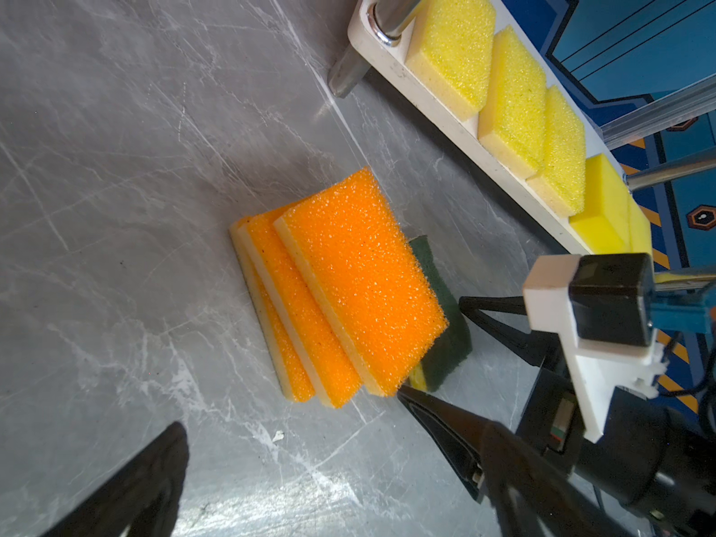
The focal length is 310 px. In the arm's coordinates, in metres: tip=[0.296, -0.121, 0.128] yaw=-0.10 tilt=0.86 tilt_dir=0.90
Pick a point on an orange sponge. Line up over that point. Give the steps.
Orange sponge: at (297, 388)
Where the gripper would land: (233, 392)
Offset right in the picture ~ 0.035 m
Offset up in the picture ~ 0.002 m
Picture right, in the arm's axes = (cos(yaw), sin(yaw)) = (cos(-0.10), sin(-0.10)) = (0.995, -0.100)
Picture up, in the arm's axes = (-sin(yaw), cos(yaw)) = (0.100, 0.995)
Move = offset right * picture right + offset up * picture up = 0.035 * (0.995, -0.100) + 0.002 * (0.100, 0.995) = (0.035, -0.002) m
New position = tip + move = (0.296, -0.121) + (0.035, -0.002) = (0.331, -0.123) m
Length of the move = sqrt(0.035**2 + (-0.002)**2) = 0.035 m
Lined up before the move (within 0.02 m)? 0.035 >= 0.02, so no
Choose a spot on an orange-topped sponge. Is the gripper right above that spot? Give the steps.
Orange-topped sponge: at (339, 231)
Where the gripper would land: (233, 392)
Offset right in the picture ~ 0.037 m
Offset up in the picture ~ 0.087 m
Picture right, in the arm's axes = (cos(yaw), sin(yaw)) = (cos(-0.10), sin(-0.10)) = (0.995, -0.100)
Picture up, in the arm's axes = (-sin(yaw), cos(yaw)) = (0.100, 0.995)
Move = offset right * picture right + offset up * picture up = 0.037 * (0.995, -0.100) + 0.087 * (0.100, 0.995) = (0.046, 0.083) m
New position = tip + move = (0.296, -0.121) + (0.046, 0.083) = (0.342, -0.038) m
Length of the move = sqrt(0.046**2 + 0.083**2) = 0.095 m
Lined up (within 0.02 m)? 0.095 >= 0.02, so no
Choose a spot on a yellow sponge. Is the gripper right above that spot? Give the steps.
Yellow sponge: at (448, 59)
Where the gripper would land: (233, 392)
Offset right in the picture ~ 0.116 m
Offset up in the picture ~ 0.217 m
Picture right, in the arm's axes = (cos(yaw), sin(yaw)) = (cos(-0.10), sin(-0.10)) = (0.995, -0.100)
Picture up, in the arm's axes = (-sin(yaw), cos(yaw)) = (0.100, 0.995)
Move = offset right * picture right + offset up * picture up = 0.116 * (0.995, -0.100) + 0.217 * (0.100, 0.995) = (0.137, 0.204) m
New position = tip + move = (0.296, -0.121) + (0.137, 0.204) = (0.433, 0.083) m
Length of the move = sqrt(0.137**2 + 0.204**2) = 0.246 m
Lined up (within 0.02 m)? 0.246 >= 0.02, so no
